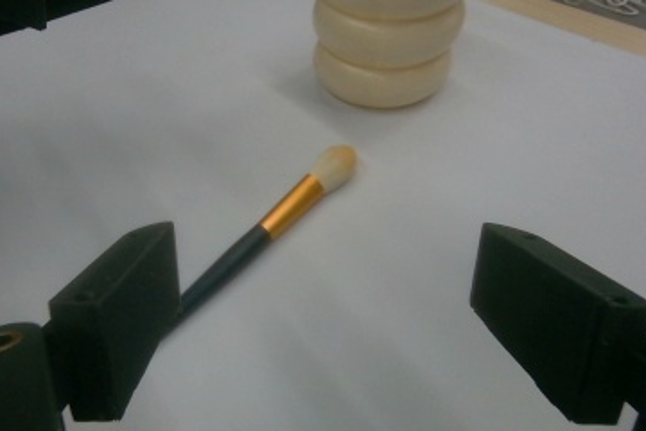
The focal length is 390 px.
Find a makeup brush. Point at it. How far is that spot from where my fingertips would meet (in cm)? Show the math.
Where the fingertips would meet: at (319, 238), depth ≈ 11.2 cm
Makeup brush: at (332, 171), depth ≈ 23.2 cm
Ahead = object depth - fingertip depth = 23.2 - 11.2 = 12.0 cm
Right of the fingertips ≈ 1.8 cm
Down from the fingertips ≈ -3.3 cm
Distance = √(ahead² + right² + down²) = √(12.0² + 1.8² + (-3.3)²) = 12.6 cm
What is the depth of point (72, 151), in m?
0.281
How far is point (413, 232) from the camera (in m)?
0.219
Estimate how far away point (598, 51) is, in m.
0.319
